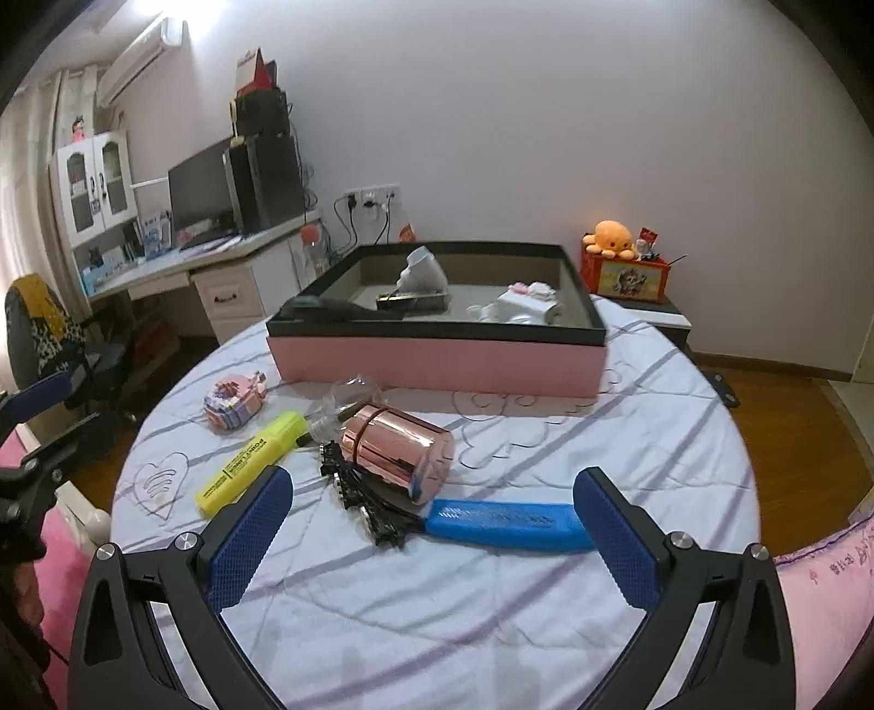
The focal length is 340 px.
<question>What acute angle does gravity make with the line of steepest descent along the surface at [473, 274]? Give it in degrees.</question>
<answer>Around 23 deg</answer>
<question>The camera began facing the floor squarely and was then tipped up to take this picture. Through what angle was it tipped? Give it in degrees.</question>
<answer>Around 57 deg</answer>
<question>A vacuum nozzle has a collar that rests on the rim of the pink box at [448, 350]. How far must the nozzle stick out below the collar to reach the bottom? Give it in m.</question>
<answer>Around 0.051 metres</answer>
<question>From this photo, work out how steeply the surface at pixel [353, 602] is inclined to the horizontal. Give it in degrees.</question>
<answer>Around 0 deg</answer>
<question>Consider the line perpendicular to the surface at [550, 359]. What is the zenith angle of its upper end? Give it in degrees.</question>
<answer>Around 88 deg</answer>
